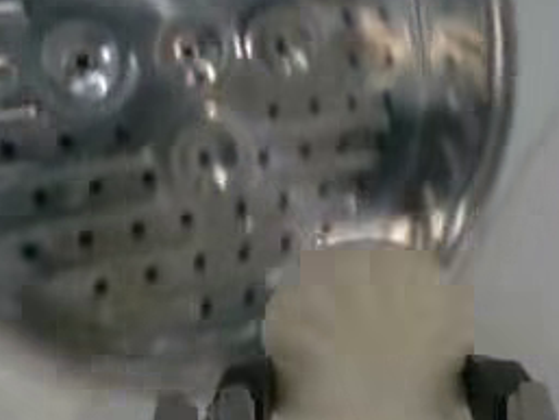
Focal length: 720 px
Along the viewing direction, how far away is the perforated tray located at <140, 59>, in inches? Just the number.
13.5
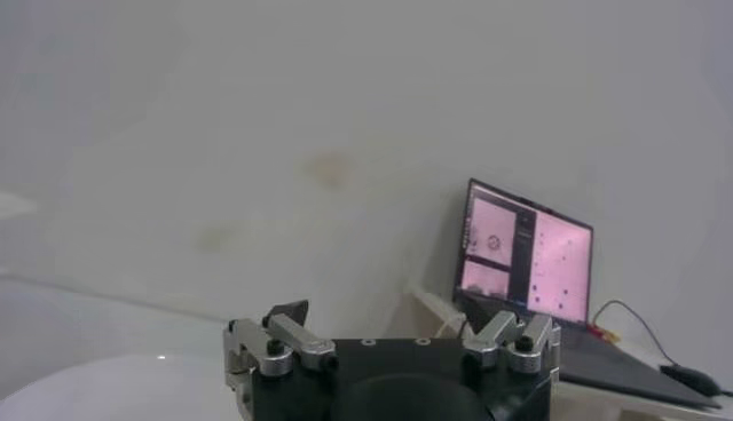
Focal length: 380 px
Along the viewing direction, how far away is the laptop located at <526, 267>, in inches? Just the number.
30.8
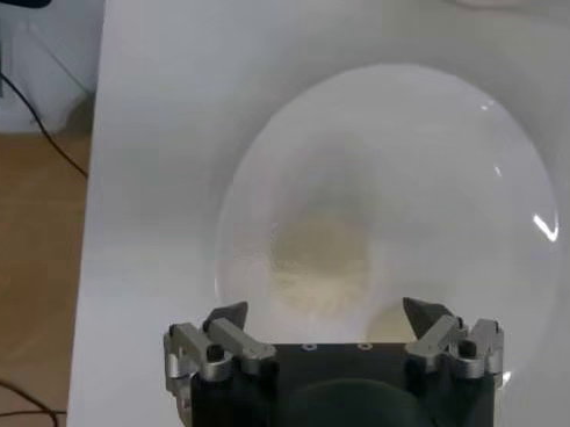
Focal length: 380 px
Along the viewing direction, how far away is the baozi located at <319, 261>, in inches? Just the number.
12.6
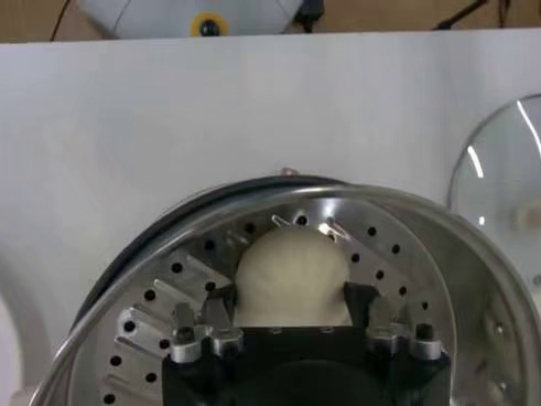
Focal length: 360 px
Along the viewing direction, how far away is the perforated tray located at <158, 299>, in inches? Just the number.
8.8
